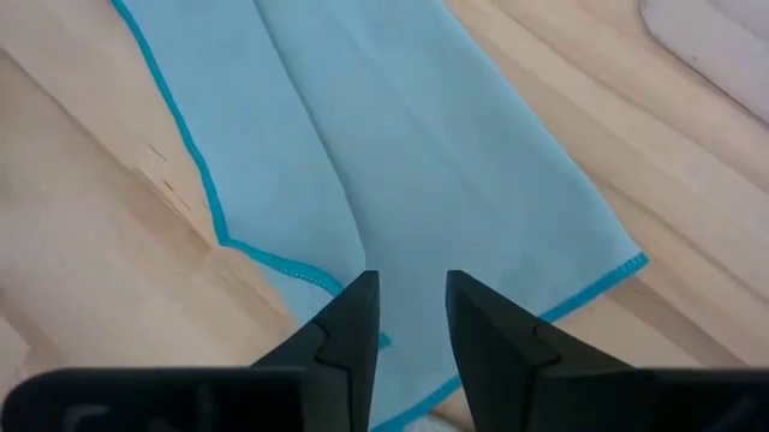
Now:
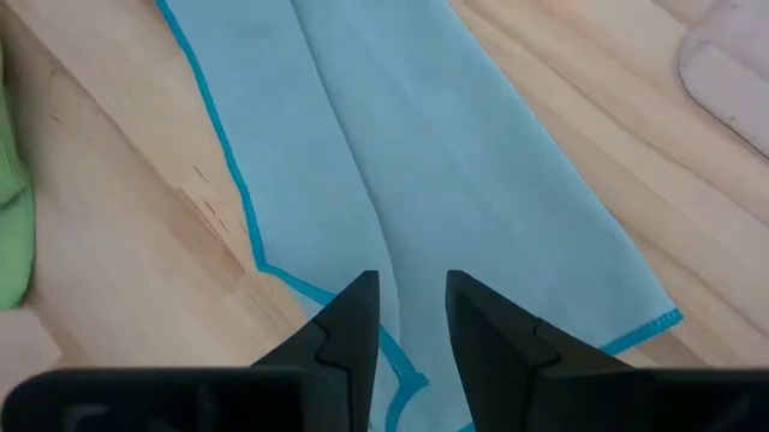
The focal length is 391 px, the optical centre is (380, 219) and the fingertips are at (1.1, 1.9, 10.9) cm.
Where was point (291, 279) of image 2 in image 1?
[253, 251]
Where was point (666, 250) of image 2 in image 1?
[626, 192]
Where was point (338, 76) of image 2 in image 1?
[293, 41]
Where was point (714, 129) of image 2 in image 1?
[674, 68]
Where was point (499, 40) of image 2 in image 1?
out of view
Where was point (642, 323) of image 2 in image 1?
[609, 270]
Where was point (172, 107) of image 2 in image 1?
[119, 82]
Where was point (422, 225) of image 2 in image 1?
[388, 191]
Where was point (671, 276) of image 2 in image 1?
[632, 218]
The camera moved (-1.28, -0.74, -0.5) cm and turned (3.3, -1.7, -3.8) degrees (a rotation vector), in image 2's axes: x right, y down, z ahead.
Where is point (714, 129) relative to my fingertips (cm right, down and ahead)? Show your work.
In image 1: (674, 68)
Lens distortion: small
With the camera's turn undone = (674, 68) rotated by (-3.3, 1.7, 3.8) degrees = (695, 110)
Disparity in x = 695 - 714 = -19 px
Pixels from centre = 695 - 380 = 315 px
Depth = (focal length · move right - pixels from centre · move ahead) / disparity = (391 · (-1.28) - 315 · (-0.5)) / (-19) = (-500.48 - (-157.5)) / (-19) = -342.98 / (-19) = 18.1 cm
Right of the camera ≈ 15.7 cm
Down from the camera ≈ -4.2 cm
Offset = (right, down, depth) - fingertips = (15.7, -4.2, 18.1) - (1.1, 1.9, 10.9) = (14.6, -6.1, 7.2) cm
Between the fingers? no
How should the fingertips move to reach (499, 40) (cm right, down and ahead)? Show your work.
In image 1: out of view, so can't triangulate
Depth by eye ≈ 21.4 cm
Right of the camera = (x - centre x) · depth / focal length = (499 - 380) · 21.4 / 391 = 6.5 cm
Down from the camera = (y - centre y) · depth / focal length = (40 - 219) · 21.4 / 391 = -9.8 cm
Offset = (right, down, depth) - fingertips = (6.5, -9.8, 21.4) - (1.1, 1.9, 10.9) = (5.4, -11.7, 10.5) cm
Between the fingers? no
